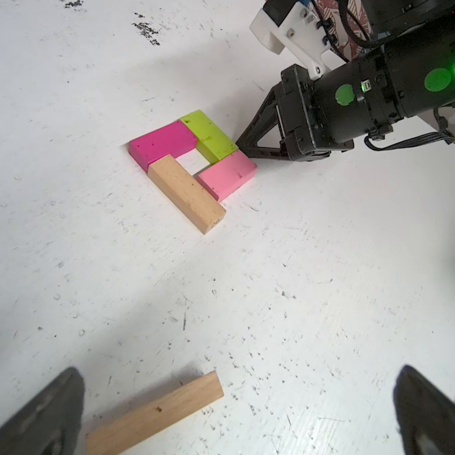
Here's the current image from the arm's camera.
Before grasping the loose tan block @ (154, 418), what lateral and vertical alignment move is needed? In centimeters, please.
left: 4.5 centimeters, then down: 9.0 centimeters
